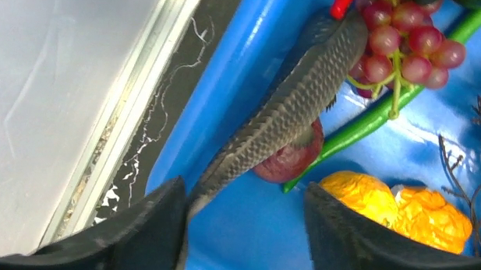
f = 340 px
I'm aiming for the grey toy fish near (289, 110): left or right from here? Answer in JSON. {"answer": "right"}
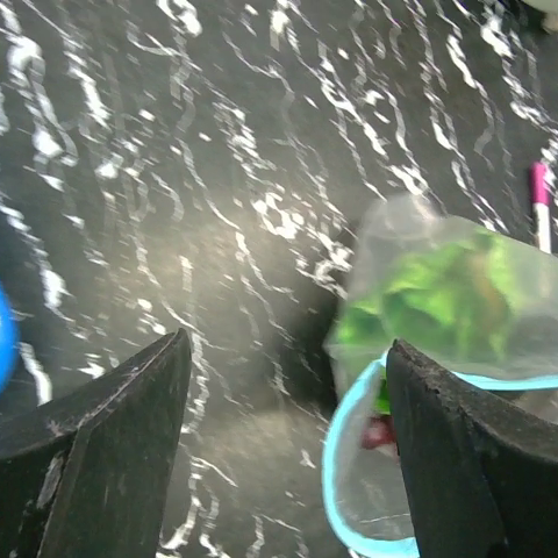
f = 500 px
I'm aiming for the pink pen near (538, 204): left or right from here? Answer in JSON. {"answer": "right"}
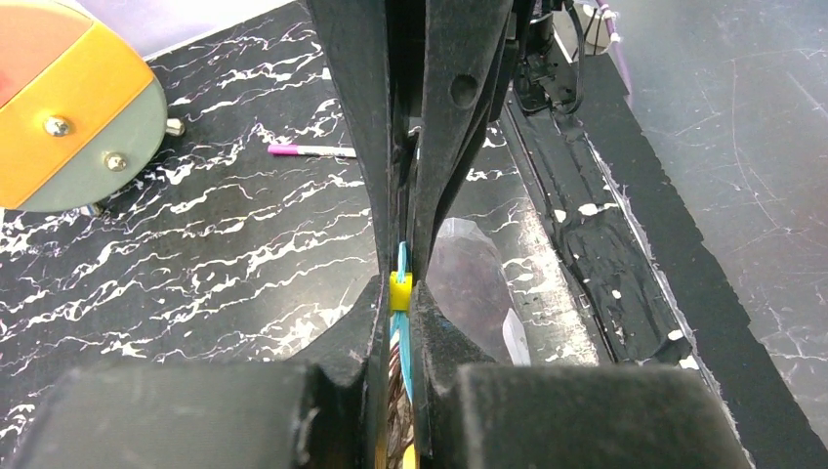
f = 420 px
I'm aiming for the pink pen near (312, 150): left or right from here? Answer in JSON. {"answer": "left"}
